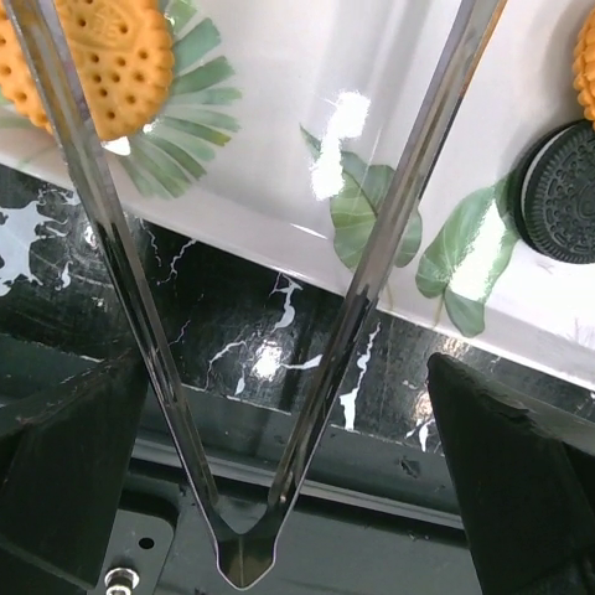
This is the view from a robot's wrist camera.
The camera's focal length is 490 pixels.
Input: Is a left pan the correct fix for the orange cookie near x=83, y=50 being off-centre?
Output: yes
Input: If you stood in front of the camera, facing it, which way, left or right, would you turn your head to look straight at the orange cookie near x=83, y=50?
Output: right
